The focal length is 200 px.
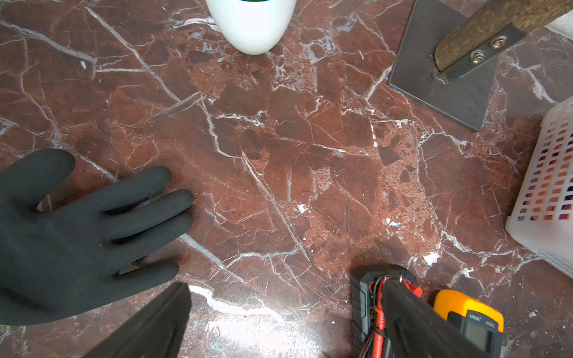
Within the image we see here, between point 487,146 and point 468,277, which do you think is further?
point 487,146

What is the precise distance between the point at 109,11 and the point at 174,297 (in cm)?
30.4

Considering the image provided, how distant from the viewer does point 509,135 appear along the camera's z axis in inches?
11.10

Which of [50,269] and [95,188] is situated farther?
[95,188]

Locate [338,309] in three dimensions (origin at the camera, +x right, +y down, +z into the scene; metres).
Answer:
(0.061, 0.139, 0.228)

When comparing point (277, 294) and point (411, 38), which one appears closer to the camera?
point (277, 294)

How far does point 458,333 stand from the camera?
62 millimetres

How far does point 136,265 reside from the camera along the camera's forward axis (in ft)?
0.670

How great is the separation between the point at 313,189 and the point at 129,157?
0.202 m

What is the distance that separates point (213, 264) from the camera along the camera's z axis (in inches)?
8.44

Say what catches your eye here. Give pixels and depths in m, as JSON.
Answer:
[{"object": "black glove", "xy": [77, 235], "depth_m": 0.171}]

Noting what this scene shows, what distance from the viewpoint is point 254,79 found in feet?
0.788

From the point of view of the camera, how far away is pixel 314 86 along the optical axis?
250 mm

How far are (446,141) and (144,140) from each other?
14.55 inches

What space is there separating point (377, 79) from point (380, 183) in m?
0.128

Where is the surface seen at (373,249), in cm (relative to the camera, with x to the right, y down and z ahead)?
(10.6, 8.0, 24.0)

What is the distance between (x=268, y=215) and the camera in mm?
227

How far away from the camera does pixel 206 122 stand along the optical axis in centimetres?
22.8
